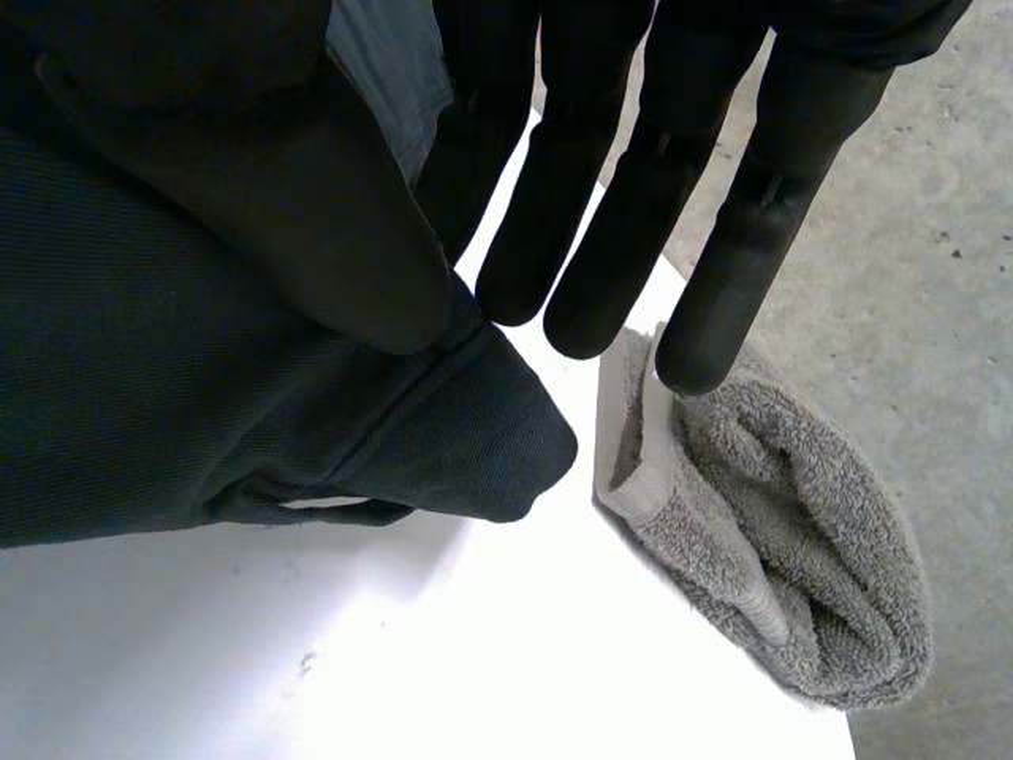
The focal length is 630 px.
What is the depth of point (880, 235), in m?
0.603
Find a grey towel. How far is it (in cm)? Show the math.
Position in the image: (739, 490)
Edge pixels: (687, 593), (843, 437)
Size in pixels = √((843 - 687)² + (593 - 437)²) = 221 px
True size ≈ 9.8 cm
Distance from the camera = focal length × true size / size in pixels = 630 × 9.8 / 221 = 27.9 cm
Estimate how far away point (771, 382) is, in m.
0.287
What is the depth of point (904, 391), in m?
0.660
